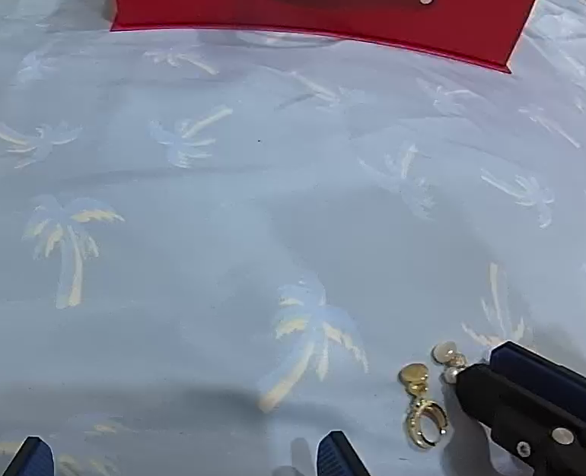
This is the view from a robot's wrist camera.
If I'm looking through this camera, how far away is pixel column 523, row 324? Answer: 182 millimetres
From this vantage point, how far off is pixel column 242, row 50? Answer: 297 millimetres
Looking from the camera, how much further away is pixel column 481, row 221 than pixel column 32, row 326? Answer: 77 millimetres
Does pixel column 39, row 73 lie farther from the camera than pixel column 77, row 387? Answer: yep
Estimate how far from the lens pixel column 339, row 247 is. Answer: 189 millimetres
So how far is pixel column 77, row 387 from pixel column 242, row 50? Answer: 243 millimetres
